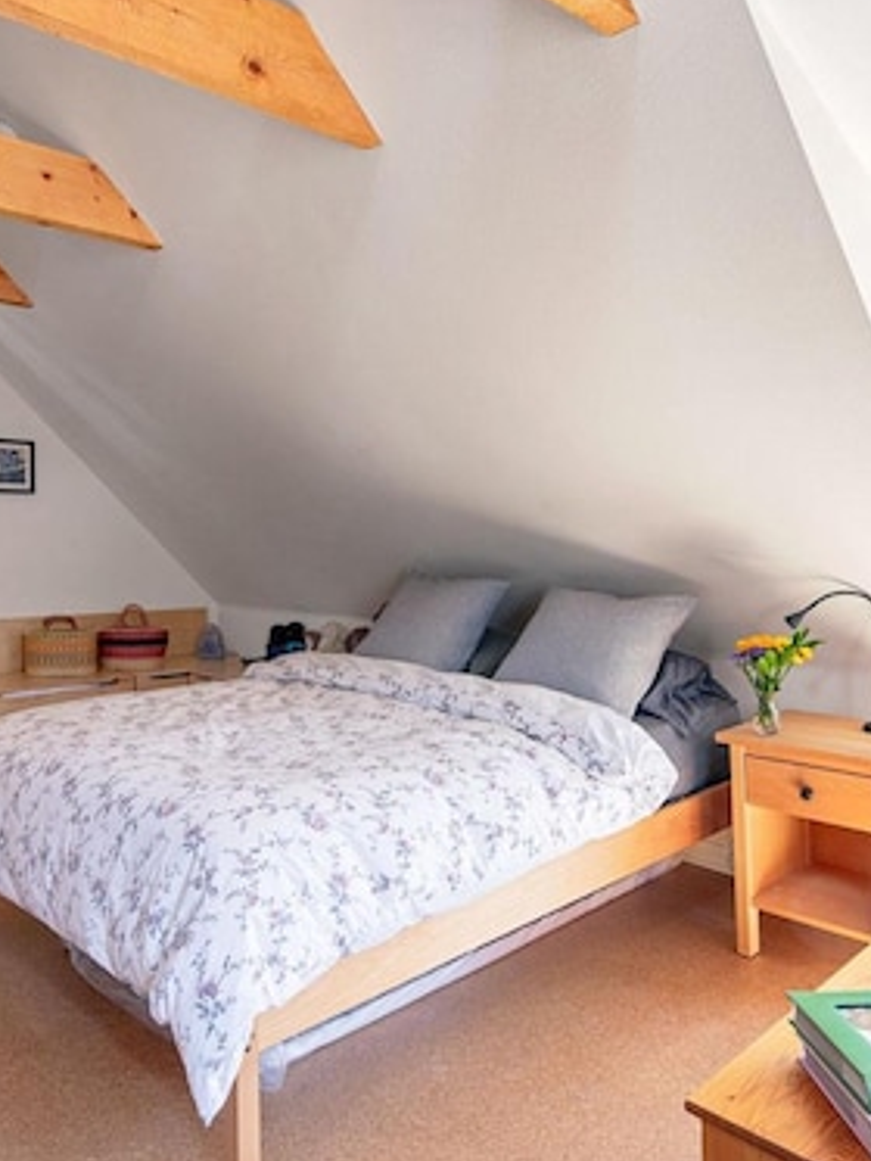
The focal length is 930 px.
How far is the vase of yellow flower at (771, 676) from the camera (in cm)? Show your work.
Opposite edges: (773, 633), (773, 734)
Physical size ≈ 29.3 cm
Size in pixels = 734 - 633 = 101 px
Depth = focal length · physical size / size in pixels = 930 · 29.3 / 101 = 269.8 cm
